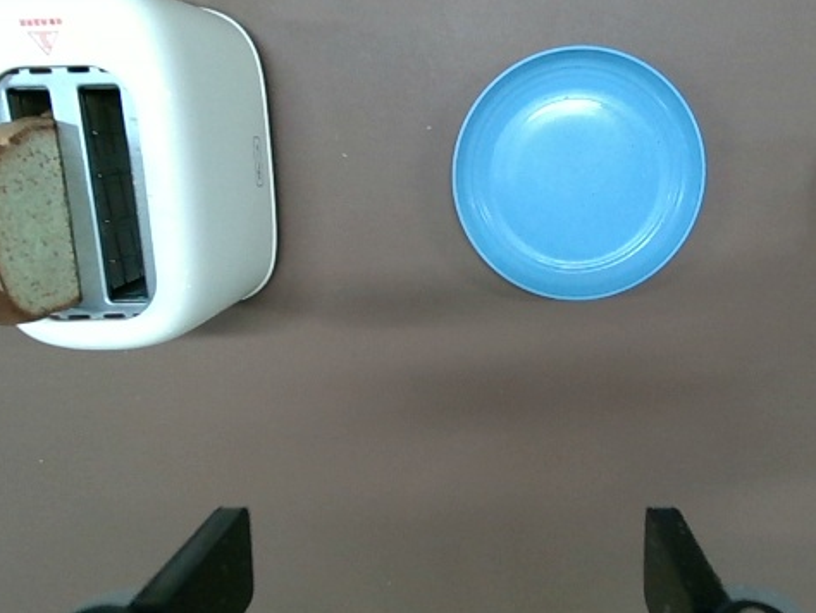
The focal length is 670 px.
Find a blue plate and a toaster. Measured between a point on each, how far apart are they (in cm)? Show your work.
Blue plate: pixel (581, 154), depth: about 53.9 cm
Toaster: pixel (148, 80), depth: about 38.2 cm
Difference in the image plane: about 27.0 cm
Depth difference = 53.9 - 38.2 = 15.7 cm
Distance = sqrt(difference in the image plane^2 + depth difference^2) = sqrt(27.0^2 + 15.7^2) = 31.2 cm
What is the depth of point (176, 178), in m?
0.40
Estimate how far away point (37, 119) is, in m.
0.38
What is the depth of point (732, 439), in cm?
59.6
